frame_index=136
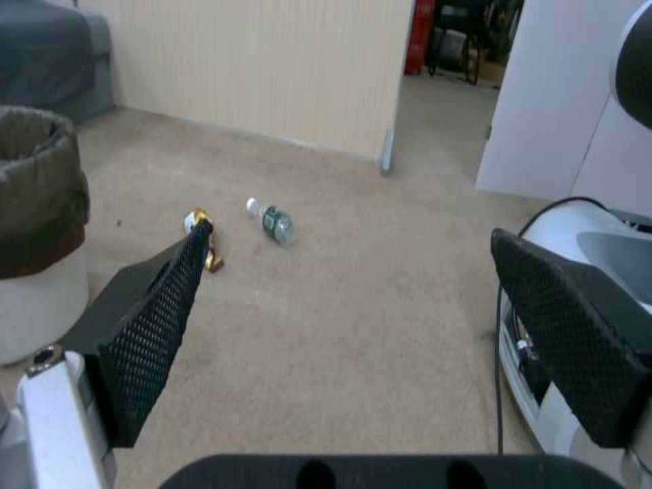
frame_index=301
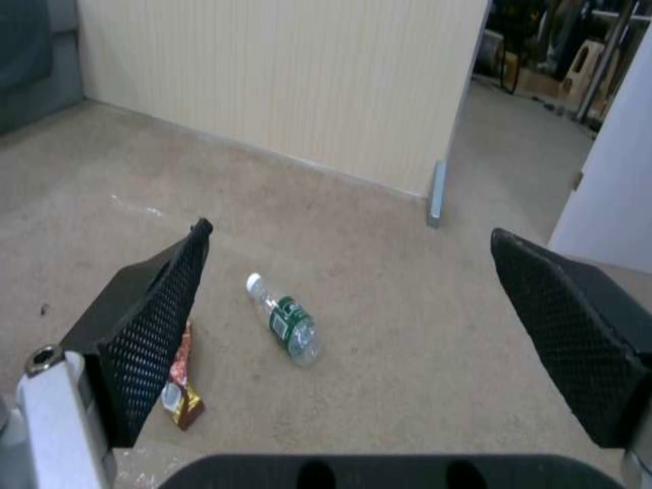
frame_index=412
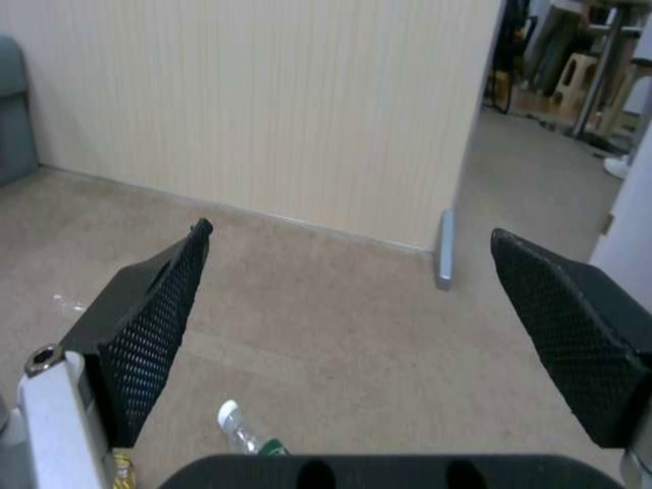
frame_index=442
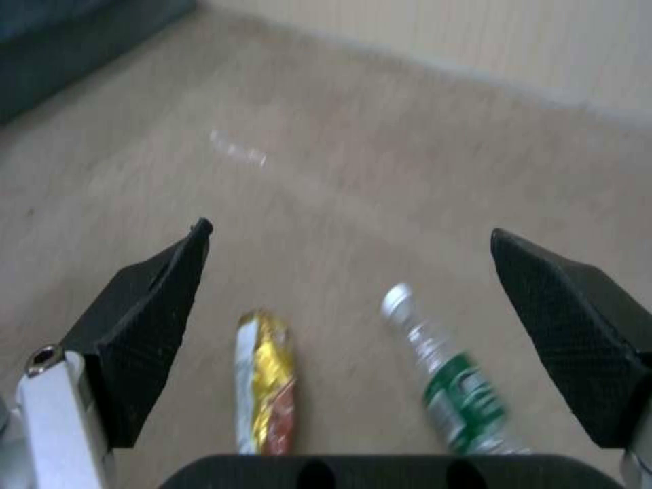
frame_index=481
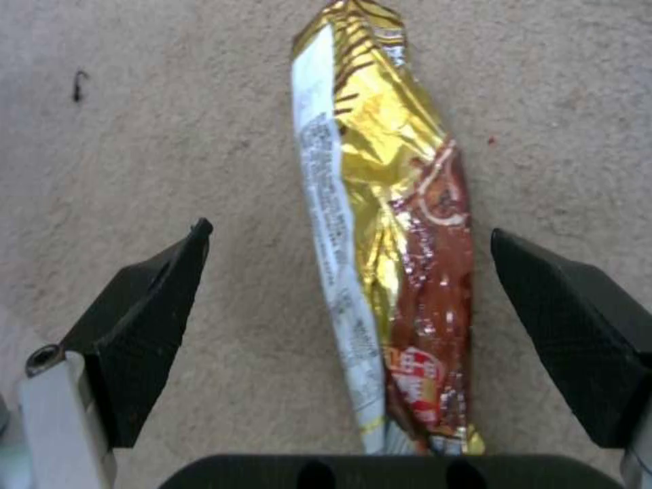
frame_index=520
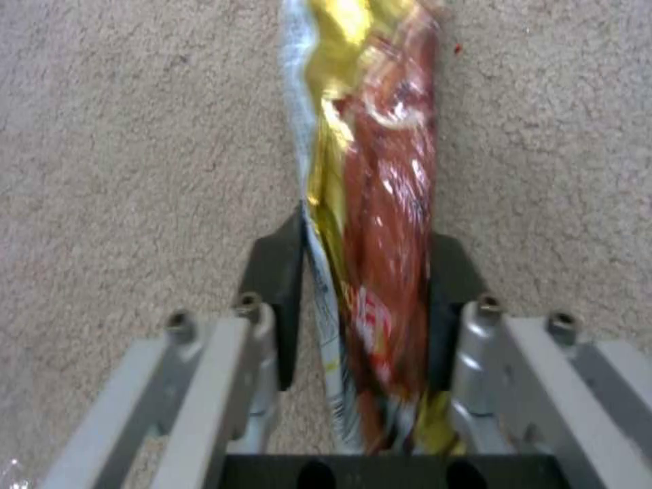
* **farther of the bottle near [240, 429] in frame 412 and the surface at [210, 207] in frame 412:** surface at [210, 207] in frame 412
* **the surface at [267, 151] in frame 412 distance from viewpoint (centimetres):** 93.1
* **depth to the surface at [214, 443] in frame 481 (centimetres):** 13.7
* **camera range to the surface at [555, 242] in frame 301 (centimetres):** 103.6
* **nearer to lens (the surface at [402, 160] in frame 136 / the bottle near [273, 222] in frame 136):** bottle near [273, 222] in frame 136
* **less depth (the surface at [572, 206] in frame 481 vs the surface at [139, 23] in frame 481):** surface at [572, 206] in frame 481
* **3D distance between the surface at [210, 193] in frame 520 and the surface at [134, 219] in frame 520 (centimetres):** 3.5
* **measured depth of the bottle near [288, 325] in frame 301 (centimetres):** 55.3
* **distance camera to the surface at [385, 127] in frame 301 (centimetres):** 105.0
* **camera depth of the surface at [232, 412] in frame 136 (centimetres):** 54.1
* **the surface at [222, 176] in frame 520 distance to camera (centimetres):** 14.2
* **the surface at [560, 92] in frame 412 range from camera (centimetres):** 394.3
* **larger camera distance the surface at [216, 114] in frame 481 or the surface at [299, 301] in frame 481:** surface at [216, 114] in frame 481
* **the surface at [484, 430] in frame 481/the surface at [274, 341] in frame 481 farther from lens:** surface at [274, 341] in frame 481
